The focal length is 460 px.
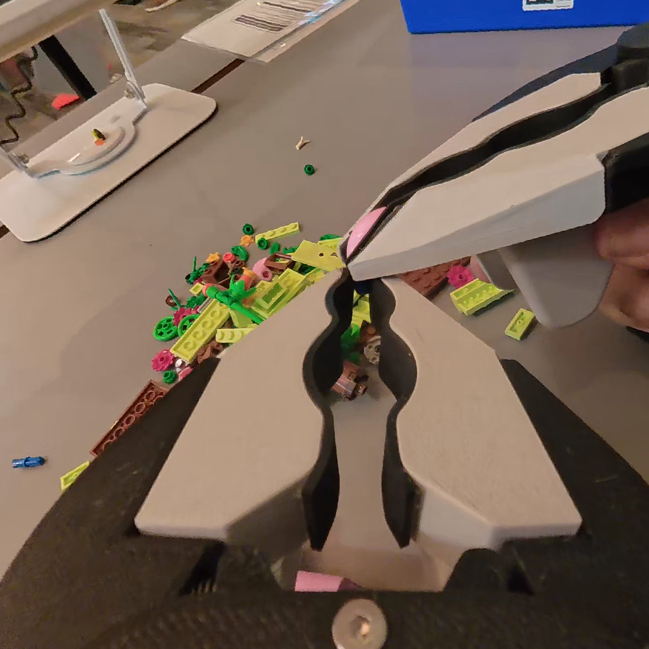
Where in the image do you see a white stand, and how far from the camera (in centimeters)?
(98, 152), 46.9 centimeters

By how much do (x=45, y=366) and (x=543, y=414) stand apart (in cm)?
32.8

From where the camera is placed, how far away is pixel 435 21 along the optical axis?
42.0cm

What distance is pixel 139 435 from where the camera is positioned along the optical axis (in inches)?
3.22

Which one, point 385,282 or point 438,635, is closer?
point 438,635

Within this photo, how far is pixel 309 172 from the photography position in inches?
13.99

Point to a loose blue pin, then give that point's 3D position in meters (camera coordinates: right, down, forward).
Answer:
[27,461], at (-0.161, 0.075, 0.273)

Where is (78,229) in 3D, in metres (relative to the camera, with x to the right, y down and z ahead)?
(-0.208, -0.083, 0.417)

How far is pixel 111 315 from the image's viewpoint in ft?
1.095

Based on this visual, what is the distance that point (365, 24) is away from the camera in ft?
1.615

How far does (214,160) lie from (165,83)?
220mm

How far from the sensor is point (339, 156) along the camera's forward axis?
35.9 centimetres

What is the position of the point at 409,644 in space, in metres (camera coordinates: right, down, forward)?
(0.009, 0.034, 0.049)

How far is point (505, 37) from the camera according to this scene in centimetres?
38.7

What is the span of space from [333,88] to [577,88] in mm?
338

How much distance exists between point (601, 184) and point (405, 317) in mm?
54

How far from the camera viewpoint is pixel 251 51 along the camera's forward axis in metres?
0.536
